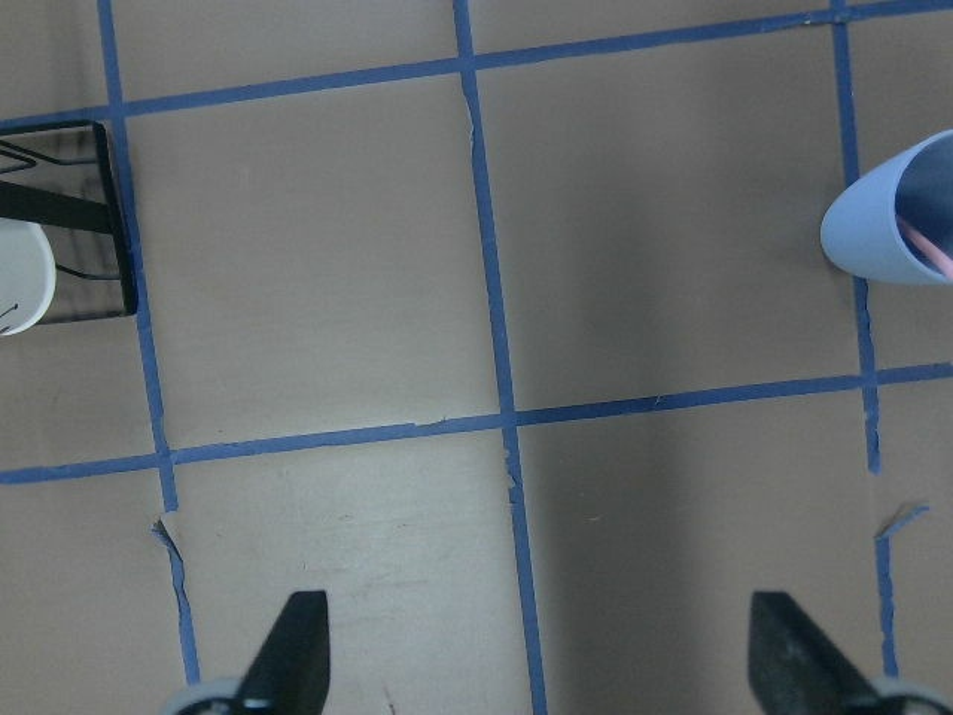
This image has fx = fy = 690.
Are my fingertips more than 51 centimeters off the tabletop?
no
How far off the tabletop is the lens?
46.8 centimeters
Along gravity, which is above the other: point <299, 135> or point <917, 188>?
point <917, 188>
